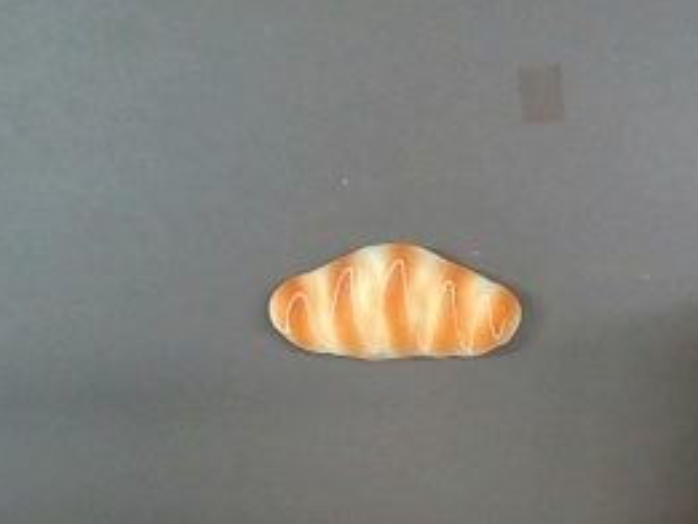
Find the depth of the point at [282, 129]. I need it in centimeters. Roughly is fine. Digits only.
61

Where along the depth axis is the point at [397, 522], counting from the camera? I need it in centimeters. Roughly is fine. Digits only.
61

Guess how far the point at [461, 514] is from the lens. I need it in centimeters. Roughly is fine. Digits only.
60

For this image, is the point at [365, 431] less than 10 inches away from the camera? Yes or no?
no

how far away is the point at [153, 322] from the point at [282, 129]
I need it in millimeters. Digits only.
132

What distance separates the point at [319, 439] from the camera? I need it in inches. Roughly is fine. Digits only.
24

